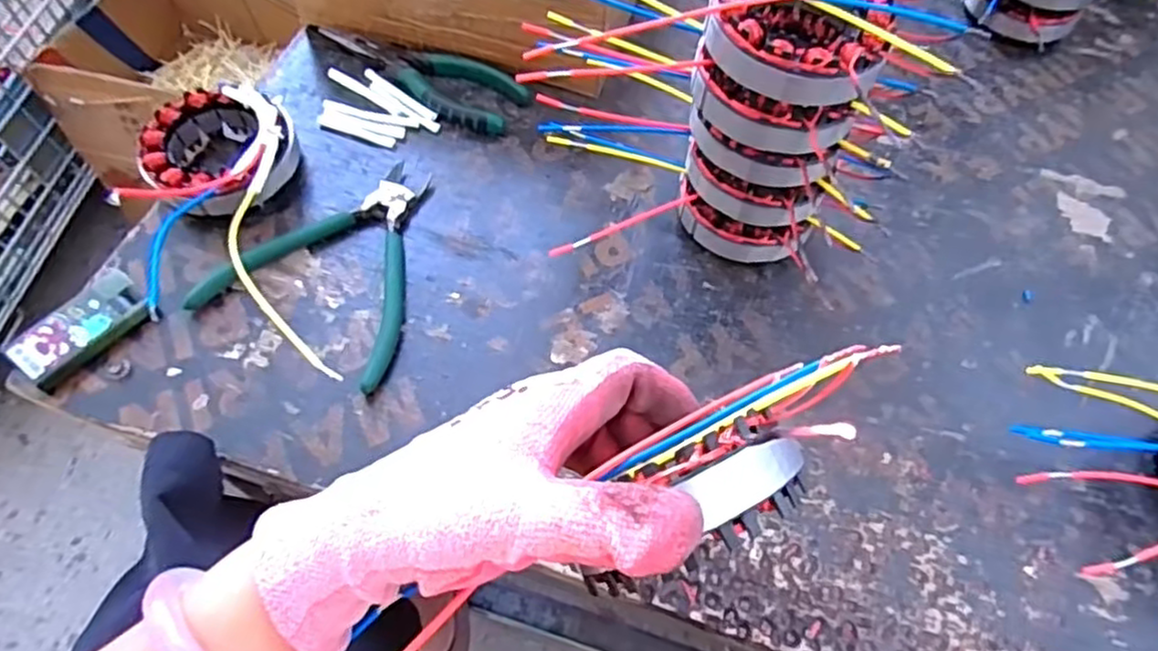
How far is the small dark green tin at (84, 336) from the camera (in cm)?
38.7
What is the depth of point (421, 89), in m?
0.503
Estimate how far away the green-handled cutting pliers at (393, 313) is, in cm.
42.5
